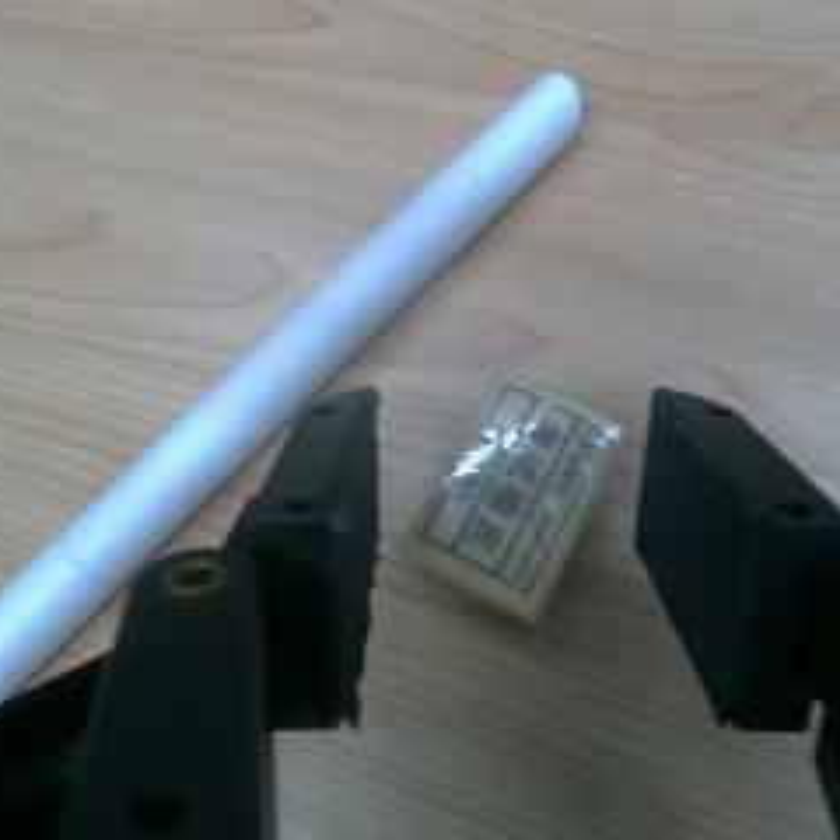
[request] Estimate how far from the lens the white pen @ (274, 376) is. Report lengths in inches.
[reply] 4.9in
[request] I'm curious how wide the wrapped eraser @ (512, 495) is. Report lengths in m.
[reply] 0.021m
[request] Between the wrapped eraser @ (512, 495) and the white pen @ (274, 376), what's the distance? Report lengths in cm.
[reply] 4.4cm
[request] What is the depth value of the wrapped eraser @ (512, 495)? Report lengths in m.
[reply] 0.111m
